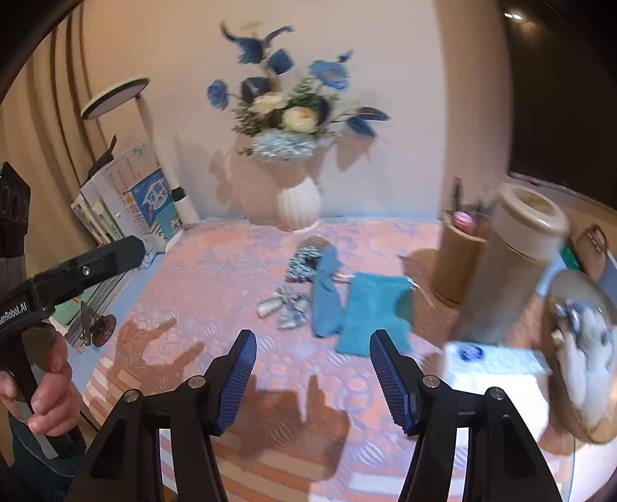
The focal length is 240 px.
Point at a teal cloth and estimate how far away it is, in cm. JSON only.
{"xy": [380, 300], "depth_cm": 31.5}
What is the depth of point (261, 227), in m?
0.519
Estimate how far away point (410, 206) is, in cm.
45.9
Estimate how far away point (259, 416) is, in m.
0.233
